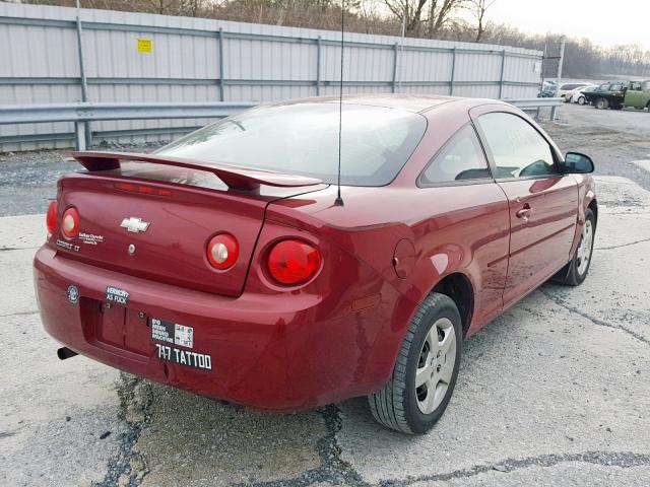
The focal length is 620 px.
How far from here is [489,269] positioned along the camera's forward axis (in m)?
3.23

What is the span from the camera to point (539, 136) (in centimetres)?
427

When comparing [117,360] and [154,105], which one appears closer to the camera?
[117,360]

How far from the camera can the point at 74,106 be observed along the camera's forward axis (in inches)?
381

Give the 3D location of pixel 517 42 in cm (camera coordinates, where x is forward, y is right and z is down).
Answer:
(5453, 1698, -1779)

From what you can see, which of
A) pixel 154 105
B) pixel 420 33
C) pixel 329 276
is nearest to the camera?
pixel 329 276

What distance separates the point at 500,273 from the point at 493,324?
964 millimetres

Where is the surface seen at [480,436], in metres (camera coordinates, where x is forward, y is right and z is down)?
(2.83, 0.71, 0.89)

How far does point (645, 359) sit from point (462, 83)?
17759 millimetres

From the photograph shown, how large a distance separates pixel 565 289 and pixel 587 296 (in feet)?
0.66

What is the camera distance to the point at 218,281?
7.39ft

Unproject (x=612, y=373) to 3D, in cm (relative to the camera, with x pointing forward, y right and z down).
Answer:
(351, 164, 74)

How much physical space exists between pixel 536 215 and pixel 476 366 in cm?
98

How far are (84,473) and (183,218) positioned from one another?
1.12 metres

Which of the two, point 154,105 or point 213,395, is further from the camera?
point 154,105

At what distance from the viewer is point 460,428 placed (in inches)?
114

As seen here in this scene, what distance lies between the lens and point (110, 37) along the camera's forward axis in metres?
11.9

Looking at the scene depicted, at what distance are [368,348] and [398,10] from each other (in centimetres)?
2852

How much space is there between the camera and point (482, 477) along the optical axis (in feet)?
8.30

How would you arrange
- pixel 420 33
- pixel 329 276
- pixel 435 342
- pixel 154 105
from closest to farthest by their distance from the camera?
pixel 329 276 < pixel 435 342 < pixel 154 105 < pixel 420 33

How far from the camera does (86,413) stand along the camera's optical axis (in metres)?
2.96

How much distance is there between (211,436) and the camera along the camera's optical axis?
2.76 meters

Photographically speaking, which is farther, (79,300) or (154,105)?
(154,105)
